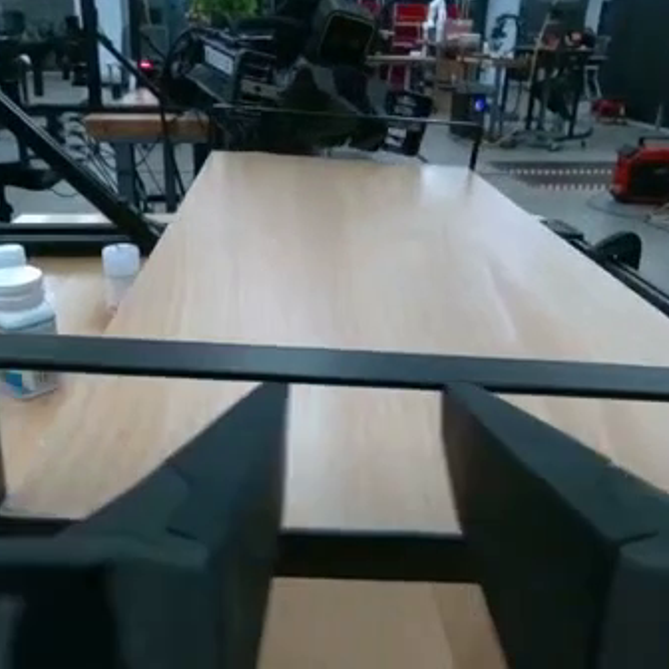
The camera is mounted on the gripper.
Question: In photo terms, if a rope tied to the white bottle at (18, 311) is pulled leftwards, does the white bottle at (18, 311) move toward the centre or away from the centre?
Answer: Away from the centre.

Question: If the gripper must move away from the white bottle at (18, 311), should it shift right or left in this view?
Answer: Right.

